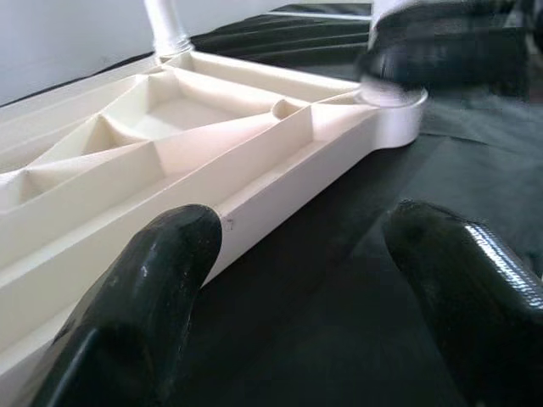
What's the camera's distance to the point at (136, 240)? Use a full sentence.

The point at (136, 240) is at a depth of 7.2 cm.

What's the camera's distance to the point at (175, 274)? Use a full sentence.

The point at (175, 274) is at a depth of 7.1 cm.

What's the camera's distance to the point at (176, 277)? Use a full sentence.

The point at (176, 277) is at a depth of 7.1 cm.

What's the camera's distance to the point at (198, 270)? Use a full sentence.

The point at (198, 270) is at a depth of 8.4 cm.

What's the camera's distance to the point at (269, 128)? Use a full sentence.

The point at (269, 128) is at a depth of 20.5 cm.

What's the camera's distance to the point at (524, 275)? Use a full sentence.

The point at (524, 275) is at a depth of 6.1 cm.

